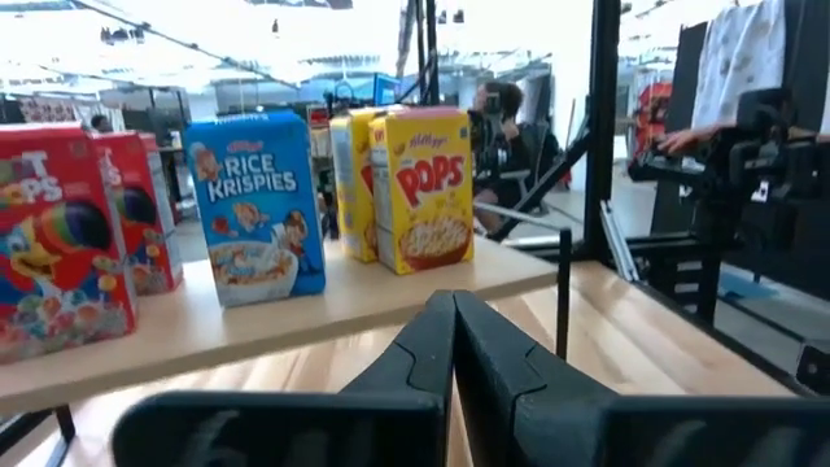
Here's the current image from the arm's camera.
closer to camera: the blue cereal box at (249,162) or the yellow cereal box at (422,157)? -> the blue cereal box
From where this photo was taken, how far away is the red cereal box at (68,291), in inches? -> approximately 9.1 inches
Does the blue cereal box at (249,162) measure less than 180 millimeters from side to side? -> yep
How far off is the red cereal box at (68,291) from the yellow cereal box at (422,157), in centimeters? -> approximately 23.4 centimeters
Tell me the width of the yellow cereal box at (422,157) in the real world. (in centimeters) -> approximately 7.7 centimeters
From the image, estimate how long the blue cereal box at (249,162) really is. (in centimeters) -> approximately 12.2 centimeters
